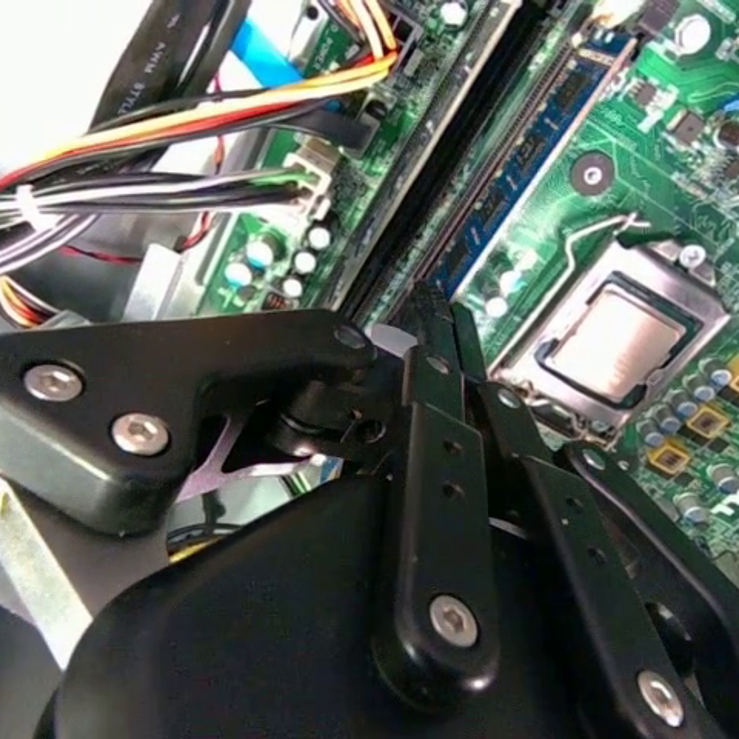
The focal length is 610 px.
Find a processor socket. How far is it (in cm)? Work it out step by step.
Location: (607, 347)
Edge pixels: (551, 400), (678, 266)
Apparent span = sqrt((678 - 551)^2 + (400 - 266)^2) = 185 px
Physical span: about 5.6 cm
Distance from the camera = focal length * physical span / apparent span = 610 * 5.6 / 185 = 18.5 cm
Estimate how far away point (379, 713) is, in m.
0.06
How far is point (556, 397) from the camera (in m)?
0.20
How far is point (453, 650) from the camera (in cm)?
6.3
